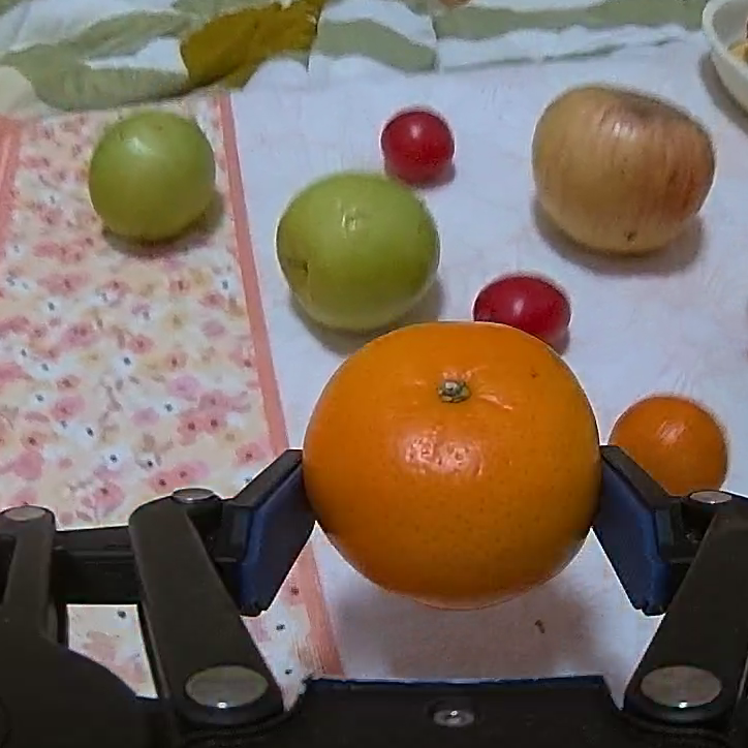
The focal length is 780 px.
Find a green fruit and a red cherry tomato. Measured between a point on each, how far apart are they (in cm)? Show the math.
Green fruit: pixel (353, 239), depth ≈ 24.2 cm
Red cherry tomato: pixel (416, 141), depth ≈ 32.2 cm
Offset in the image plane ≈ 5.0 cm
Depth offset = 32.2 − 24.2 = 8.0 cm
Distance = √(offset in the image plane² + depth offset²) = √(5.0² + 8.0²) = 9.4 cm
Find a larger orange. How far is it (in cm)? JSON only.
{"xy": [452, 444], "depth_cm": 12.4}
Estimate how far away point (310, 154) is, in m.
0.341
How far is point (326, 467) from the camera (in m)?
0.130
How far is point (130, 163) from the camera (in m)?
0.268
